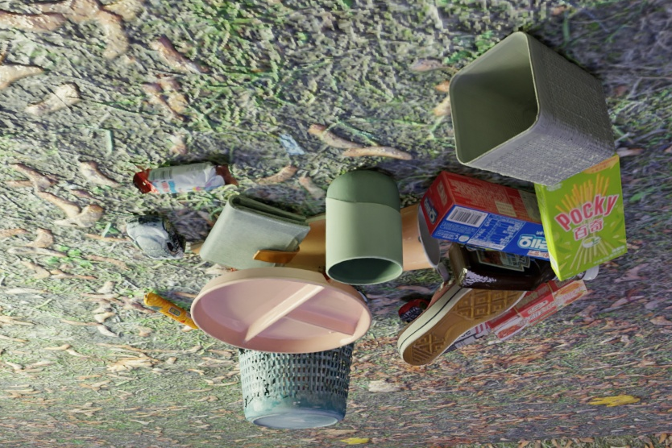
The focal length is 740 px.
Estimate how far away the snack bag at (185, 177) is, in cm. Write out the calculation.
Edge pixels: (133, 183), (231, 173)
Physical size ≈ 10.2 cm
Size in the image = √((231 - 133)² + (183 - 173)²) = 99 px
Depth = focal length × physical size / size in the image = 740 × 10.2 / 99 = 76.2 cm
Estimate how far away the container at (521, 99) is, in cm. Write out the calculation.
Edge pixels: (450, 108), (607, 108)
Physical size ≈ 13.4 cm
Size in the image = 607 - 450 = 157 px
Depth = focal length × physical size / size in the image = 740 × 13.4 / 157 = 63.2 cm
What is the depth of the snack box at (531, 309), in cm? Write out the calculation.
Edge pixels: (492, 332), (582, 279)
Physical size ≈ 15.7 cm
Size in the image = √((582 - 492)² + (332 - 279)²) = 104 px
Depth = focal length × physical size / size in the image = 740 × 15.7 / 104 = 111.7 cm
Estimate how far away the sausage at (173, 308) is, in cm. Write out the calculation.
Edge pixels: (143, 299), (198, 327)
Physical size ≈ 9.9 cm
Size in the image = √((198 - 143)² + (327 - 299)²) = 62 px
Depth = focal length × physical size / size in the image = 740 × 9.9 / 62 = 118.2 cm
